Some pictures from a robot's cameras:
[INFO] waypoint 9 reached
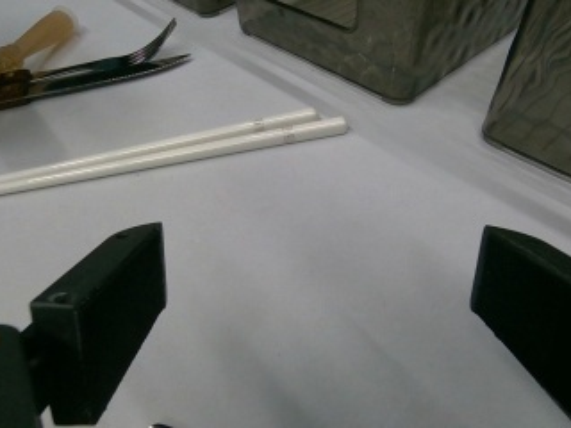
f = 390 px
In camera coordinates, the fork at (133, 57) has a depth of 26.5 centimetres.
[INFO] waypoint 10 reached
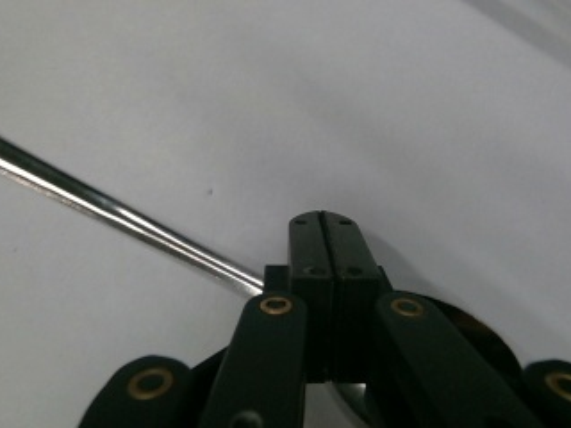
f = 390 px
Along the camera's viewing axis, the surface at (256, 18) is 13.4 centimetres out.
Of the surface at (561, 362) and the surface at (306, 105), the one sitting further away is the surface at (306, 105).
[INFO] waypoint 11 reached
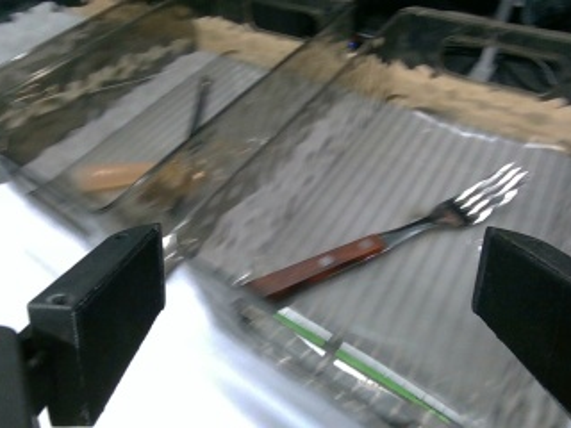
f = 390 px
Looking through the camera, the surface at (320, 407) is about 19.2 centimetres away.
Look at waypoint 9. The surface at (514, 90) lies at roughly 16.9 centimetres from the camera.
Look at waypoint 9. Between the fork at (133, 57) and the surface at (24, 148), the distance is 9.6 centimetres.
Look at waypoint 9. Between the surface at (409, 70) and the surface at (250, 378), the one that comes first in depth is the surface at (250, 378).
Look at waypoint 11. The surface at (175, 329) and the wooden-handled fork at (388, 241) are 14.0 centimetres apart.
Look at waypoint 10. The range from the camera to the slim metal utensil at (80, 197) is 11.7 centimetres.
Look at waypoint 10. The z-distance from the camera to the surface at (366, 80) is 12.6 centimetres.
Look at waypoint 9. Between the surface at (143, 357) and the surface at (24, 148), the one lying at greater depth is the surface at (24, 148).
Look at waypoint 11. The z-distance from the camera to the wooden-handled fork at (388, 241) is 24.8 centimetres.
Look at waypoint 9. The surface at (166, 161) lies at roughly 19.9 centimetres from the camera.
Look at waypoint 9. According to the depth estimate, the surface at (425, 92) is 22.1 centimetres from the camera.
